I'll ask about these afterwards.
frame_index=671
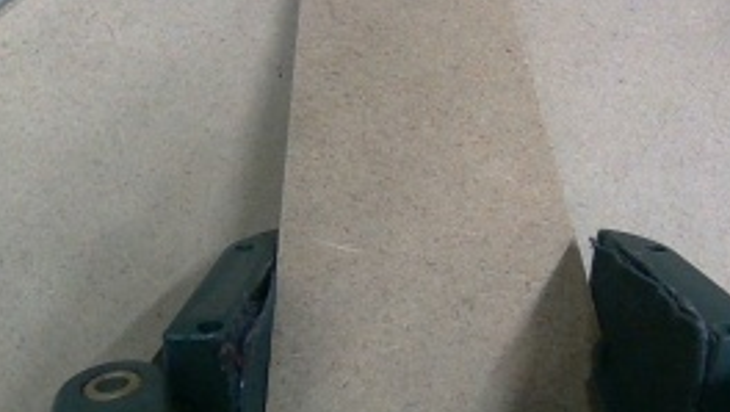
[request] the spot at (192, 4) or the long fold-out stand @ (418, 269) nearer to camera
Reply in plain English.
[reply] That would be the long fold-out stand @ (418, 269).
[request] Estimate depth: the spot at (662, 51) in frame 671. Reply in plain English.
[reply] The spot at (662, 51) in frame 671 sits about 163 millimeters away.
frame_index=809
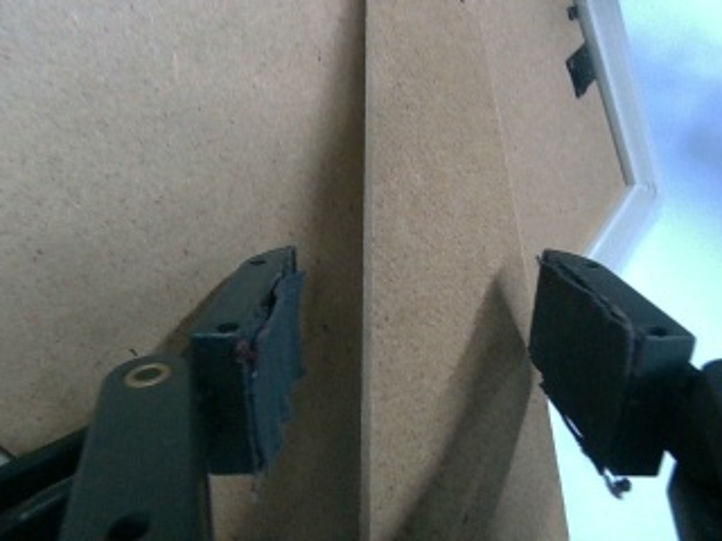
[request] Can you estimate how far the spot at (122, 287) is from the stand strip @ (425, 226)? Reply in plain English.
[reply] The distance is about 58 millimeters.
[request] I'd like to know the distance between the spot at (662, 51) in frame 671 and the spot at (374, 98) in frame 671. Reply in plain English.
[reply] It comes to 99 millimeters.
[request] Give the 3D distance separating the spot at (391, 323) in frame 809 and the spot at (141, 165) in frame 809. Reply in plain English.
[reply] Straight line: 56 millimeters.
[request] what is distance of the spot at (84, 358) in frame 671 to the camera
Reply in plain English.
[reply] The depth is 129 millimeters.
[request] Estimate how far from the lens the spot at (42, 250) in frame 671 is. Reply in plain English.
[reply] About 138 millimeters from the camera.
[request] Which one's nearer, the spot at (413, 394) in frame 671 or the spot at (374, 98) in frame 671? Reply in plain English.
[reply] Should be the spot at (413, 394) in frame 671.
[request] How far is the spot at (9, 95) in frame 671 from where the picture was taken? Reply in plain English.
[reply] I'd estimate 149 millimeters.
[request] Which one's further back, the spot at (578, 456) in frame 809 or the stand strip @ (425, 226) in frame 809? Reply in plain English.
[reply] Looks like the spot at (578, 456) in frame 809.
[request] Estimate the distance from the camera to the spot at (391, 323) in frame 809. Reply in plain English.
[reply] It's 85 millimeters away.
